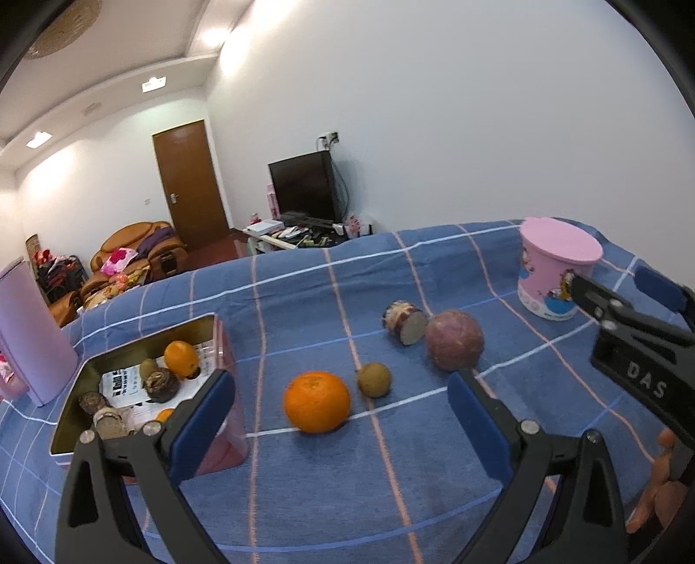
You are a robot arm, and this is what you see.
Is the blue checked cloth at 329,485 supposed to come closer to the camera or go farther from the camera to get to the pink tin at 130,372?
farther
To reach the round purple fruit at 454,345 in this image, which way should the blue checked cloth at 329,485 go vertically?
up
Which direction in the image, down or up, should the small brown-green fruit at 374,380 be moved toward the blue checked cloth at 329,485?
down
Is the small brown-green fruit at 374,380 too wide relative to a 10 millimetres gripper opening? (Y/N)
Y
